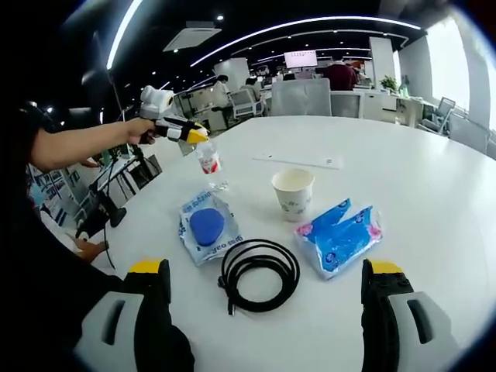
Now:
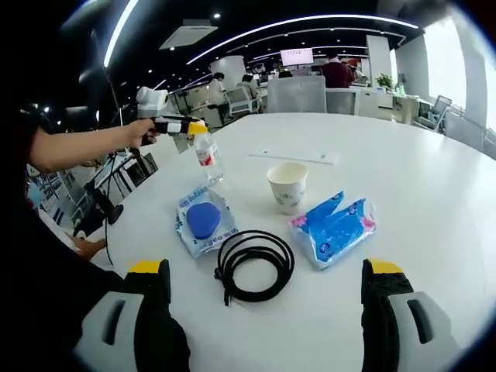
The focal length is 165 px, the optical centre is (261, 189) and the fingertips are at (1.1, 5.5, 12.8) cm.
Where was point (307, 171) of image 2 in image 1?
[313, 178]
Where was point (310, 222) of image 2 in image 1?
[316, 231]
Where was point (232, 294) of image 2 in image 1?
[236, 304]
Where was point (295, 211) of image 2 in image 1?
[301, 219]
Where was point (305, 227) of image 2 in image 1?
[311, 236]
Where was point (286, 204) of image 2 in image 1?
[291, 212]
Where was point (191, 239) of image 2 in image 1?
[195, 246]
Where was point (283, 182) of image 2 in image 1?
[288, 189]
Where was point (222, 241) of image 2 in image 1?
[226, 249]
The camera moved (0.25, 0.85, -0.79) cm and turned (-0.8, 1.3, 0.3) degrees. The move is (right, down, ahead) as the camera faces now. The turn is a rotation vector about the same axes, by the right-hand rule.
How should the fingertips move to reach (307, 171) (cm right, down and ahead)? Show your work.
Same point in image 1: (313, 178)
Lens distortion: small
Without the rotation = (313, 178) rotated by (0.8, -1.3, -0.3) degrees = (309, 176)
Parallax in y = 176 - 171 = 5 px, too small to triangulate
Depth by eye ~ 29.0 cm
Right of the camera ~ 8.3 cm
Down from the camera ~ -3.2 cm
From the fingertips = (right, down, depth) - fingertips = (8.3, -3.2, 29.0) - (1.1, 5.5, 12.8) = (7.2, -8.7, 16.2) cm
Between the fingers? no
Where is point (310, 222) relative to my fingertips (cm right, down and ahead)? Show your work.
Same point in image 1: (316, 231)
Lens distortion: small
Without the rotation = (316, 231) rotated by (0.8, -1.3, -0.3) degrees = (312, 228)
Parallax in y = 228 - 222 = 6 px, too small to triangulate
Depth by eye ~ 25.7 cm
Right of the camera ~ 7.9 cm
Down from the camera ~ 5.5 cm
From the fingertips = (right, down, depth) - fingertips = (7.9, 5.5, 25.7) - (1.1, 5.5, 12.8) = (6.8, 0.0, 12.9) cm
Between the fingers? no
